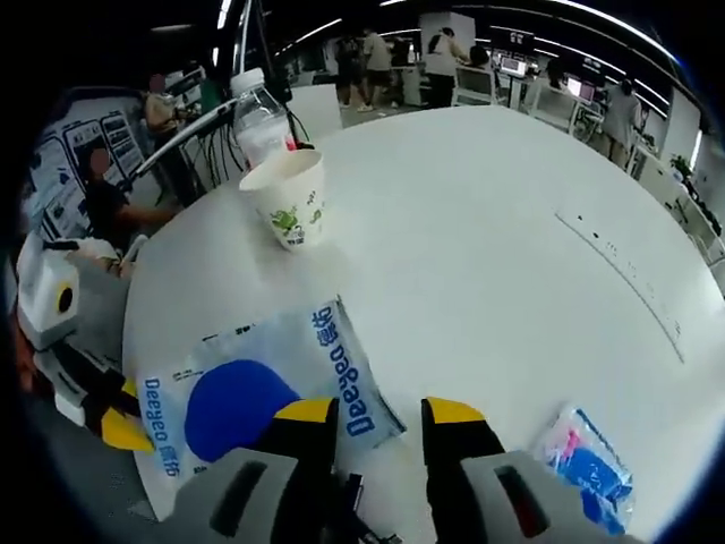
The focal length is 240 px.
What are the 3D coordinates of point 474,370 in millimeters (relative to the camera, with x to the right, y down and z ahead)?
(68, 57, 145)

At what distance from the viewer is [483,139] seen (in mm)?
371

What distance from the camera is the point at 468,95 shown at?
1.766 m

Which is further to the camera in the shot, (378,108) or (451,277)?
(378,108)

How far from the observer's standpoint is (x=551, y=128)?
1.565 feet

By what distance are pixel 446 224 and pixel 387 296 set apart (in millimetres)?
103

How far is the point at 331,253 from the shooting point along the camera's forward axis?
220 millimetres

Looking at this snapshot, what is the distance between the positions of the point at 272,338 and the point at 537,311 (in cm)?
21.0

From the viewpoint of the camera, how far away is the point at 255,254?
23.4 cm

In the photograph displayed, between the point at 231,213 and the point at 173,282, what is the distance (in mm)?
132

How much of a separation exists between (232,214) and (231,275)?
13.1cm

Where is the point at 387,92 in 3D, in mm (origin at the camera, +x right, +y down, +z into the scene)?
(236, -3093, 2916)

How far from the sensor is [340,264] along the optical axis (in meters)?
0.211

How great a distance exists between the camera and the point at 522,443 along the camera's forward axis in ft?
0.354

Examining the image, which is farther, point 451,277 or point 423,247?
point 423,247

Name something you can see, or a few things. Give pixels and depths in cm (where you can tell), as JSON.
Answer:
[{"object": "small blue wrapper", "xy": [589, 453]}, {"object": "paper cup", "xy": [289, 198], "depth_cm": 17.1}, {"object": "packet", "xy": [232, 397], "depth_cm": 13.5}, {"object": "clear bottle", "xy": [261, 119]}]

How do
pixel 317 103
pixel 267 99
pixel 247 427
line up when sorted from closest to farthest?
pixel 247 427, pixel 267 99, pixel 317 103

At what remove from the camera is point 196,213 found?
1.076ft
